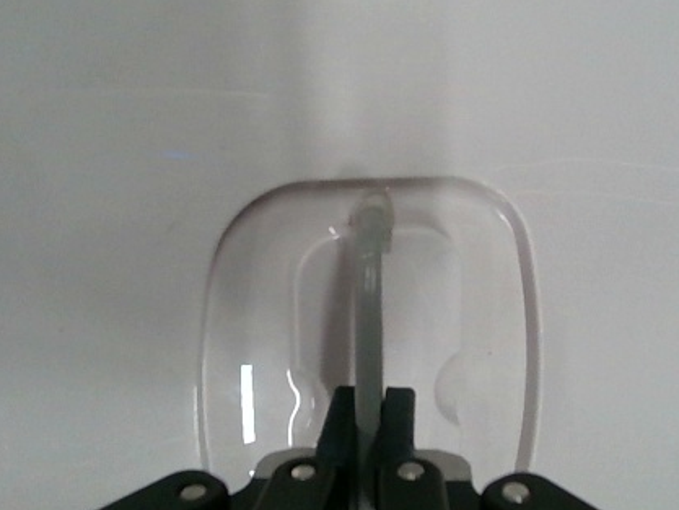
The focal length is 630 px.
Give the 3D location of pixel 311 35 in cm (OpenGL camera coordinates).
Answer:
(-0.8, 6.6, -18.6)

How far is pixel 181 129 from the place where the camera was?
7.15 inches

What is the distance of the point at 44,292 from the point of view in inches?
7.02

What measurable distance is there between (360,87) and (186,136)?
0.168ft

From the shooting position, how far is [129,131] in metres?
0.179

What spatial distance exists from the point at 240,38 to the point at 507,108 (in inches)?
3.19

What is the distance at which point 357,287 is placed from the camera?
0.546 feet

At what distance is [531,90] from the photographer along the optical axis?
0.185 metres

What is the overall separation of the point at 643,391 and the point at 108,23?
0.203 meters

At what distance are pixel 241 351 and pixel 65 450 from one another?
0.176 ft

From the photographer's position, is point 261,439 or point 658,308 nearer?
point 261,439

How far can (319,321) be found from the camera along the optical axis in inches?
7.21

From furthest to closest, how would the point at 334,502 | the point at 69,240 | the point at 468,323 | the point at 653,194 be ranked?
the point at 653,194
the point at 468,323
the point at 69,240
the point at 334,502

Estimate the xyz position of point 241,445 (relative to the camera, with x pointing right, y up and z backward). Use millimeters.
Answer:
(-27, -53, -185)

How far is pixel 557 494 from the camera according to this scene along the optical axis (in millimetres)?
111

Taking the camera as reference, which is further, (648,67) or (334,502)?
(648,67)

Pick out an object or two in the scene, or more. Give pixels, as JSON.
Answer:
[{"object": "clear handle", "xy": [372, 276]}]

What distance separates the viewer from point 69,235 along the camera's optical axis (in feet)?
0.554
